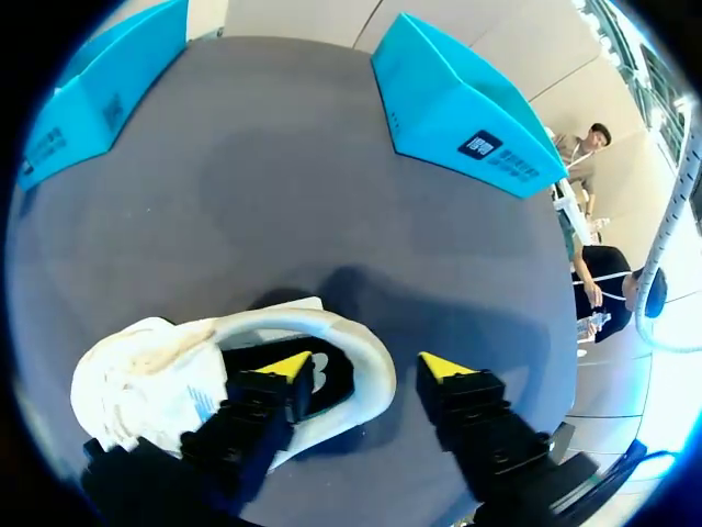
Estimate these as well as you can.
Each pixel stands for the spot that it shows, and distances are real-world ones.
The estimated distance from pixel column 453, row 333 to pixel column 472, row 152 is 10.1 inches.
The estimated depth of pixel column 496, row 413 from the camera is 2.4 inches.
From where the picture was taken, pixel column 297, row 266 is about 8.0 inches away.
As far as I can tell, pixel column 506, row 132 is 9.0 inches from the camera.
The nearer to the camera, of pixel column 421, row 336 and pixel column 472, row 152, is pixel column 421, row 336.
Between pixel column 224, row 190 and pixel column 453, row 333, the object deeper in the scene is pixel column 453, row 333.
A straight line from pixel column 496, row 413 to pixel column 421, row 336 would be 7.2 inches long.
